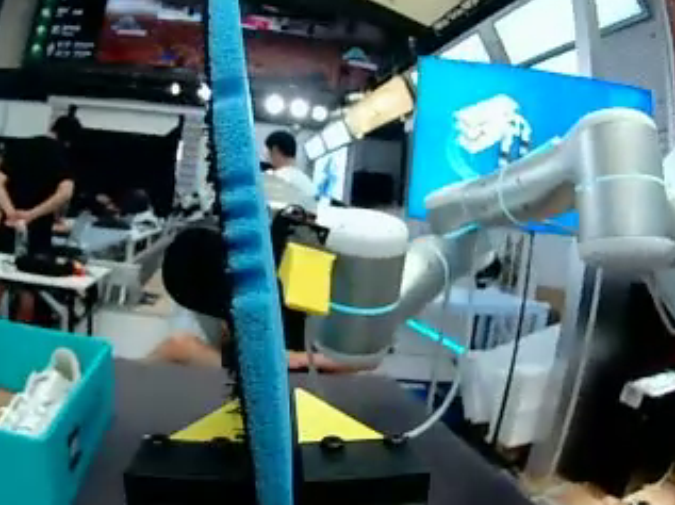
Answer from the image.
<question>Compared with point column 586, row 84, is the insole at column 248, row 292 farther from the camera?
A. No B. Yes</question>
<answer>A. No</answer>
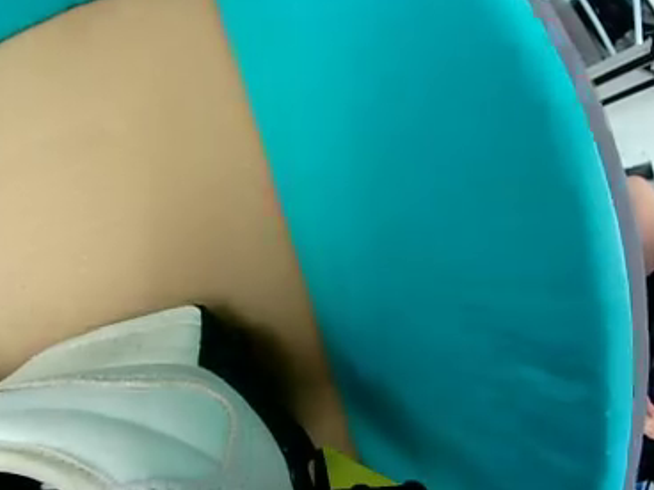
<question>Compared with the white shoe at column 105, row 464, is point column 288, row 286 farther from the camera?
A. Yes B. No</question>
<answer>A. Yes</answer>
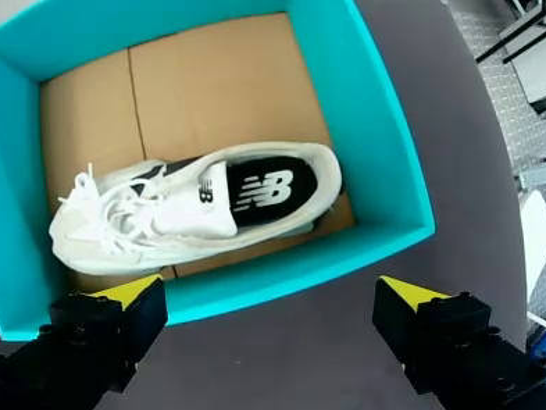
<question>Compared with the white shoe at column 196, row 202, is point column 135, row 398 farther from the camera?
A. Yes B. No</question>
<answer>A. Yes</answer>
